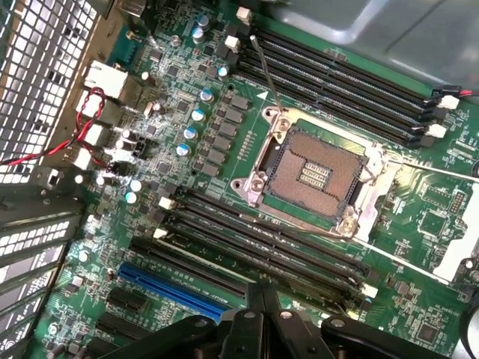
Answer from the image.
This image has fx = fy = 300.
estimated depth of the open CPU socket (centimetres):
21.0
the open CPU socket real width (centimetres):
8.6
